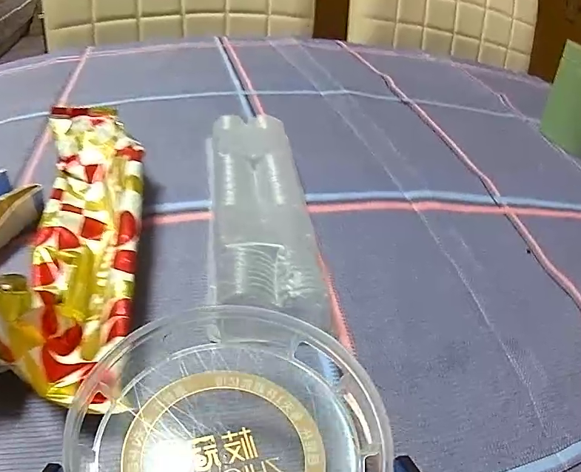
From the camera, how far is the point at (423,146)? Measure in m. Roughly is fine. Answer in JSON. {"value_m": 0.34}
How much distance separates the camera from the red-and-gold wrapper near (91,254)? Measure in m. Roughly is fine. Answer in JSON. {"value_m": 0.19}
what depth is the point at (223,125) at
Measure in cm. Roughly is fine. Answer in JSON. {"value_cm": 28}
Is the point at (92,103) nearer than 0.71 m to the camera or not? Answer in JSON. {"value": true}
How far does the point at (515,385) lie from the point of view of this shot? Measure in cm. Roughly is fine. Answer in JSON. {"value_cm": 17}
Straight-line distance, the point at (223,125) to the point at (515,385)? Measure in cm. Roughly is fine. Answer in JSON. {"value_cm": 22}
